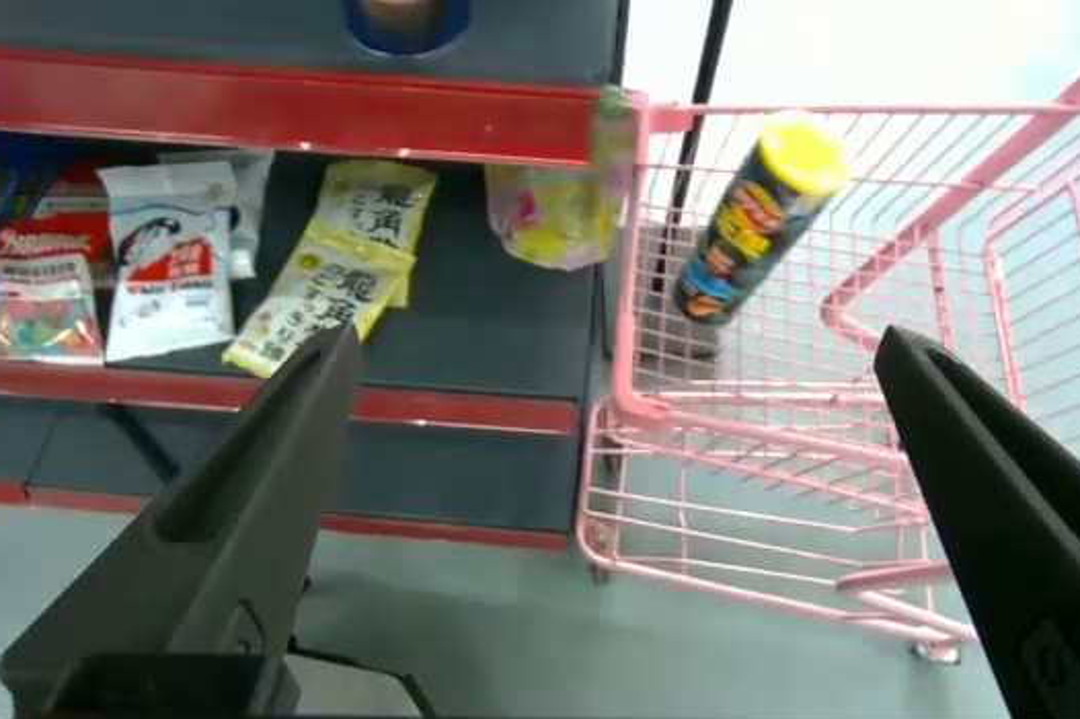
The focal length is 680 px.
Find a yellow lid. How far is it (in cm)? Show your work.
Location: (801, 155)
Endpoints: (764, 126), (844, 183)
Size in the image = sqrt((844 - 764)^2 + (183 - 126)^2) = 98 px
True size: about 6.8 cm
Distance = focal length * true size / size in the image = 680 * 6.8 / 98 = 47.2 cm
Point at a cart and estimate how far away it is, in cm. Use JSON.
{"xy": [1048, 263], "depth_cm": 144.9}
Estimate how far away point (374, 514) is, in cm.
105.3
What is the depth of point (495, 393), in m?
0.708
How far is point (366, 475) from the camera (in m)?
1.072
